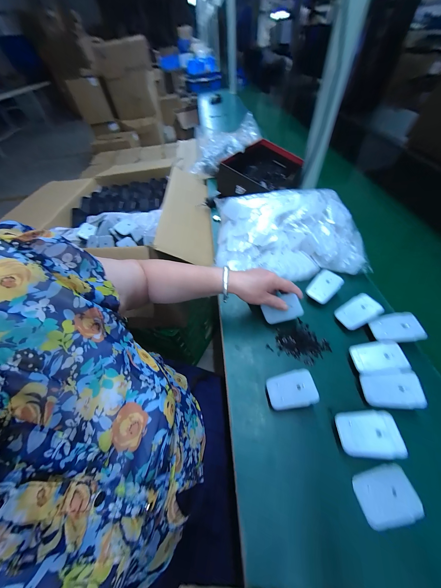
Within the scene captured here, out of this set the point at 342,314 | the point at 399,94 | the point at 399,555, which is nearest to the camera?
the point at 399,555

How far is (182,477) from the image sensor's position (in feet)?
0.935

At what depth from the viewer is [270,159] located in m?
0.691

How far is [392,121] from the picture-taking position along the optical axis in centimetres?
109.9

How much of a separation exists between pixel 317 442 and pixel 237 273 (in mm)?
281

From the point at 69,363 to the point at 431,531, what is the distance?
43.4 cm

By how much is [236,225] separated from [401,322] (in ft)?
1.272

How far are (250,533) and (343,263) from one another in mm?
477

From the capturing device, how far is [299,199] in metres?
0.474

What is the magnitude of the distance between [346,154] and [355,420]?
4.076 ft

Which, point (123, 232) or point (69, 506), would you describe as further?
point (123, 232)

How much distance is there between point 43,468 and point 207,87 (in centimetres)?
283.6

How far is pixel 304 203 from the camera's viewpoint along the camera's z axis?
46.7 cm

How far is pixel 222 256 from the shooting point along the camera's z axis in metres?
0.482

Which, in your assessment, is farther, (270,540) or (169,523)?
(169,523)

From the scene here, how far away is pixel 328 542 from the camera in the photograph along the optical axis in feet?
0.739

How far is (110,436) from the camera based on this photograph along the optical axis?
0.617ft

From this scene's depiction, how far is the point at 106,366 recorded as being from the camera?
207 millimetres

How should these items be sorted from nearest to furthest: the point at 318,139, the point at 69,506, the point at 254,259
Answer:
the point at 69,506
the point at 254,259
the point at 318,139

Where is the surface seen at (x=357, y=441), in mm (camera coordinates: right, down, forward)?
(180, 194, 258)

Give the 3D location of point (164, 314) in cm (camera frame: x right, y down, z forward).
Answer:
(-21.4, 7.8, 74.3)

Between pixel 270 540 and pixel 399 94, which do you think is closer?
pixel 270 540

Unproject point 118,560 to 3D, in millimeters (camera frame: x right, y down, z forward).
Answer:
(-85, 221, 162)
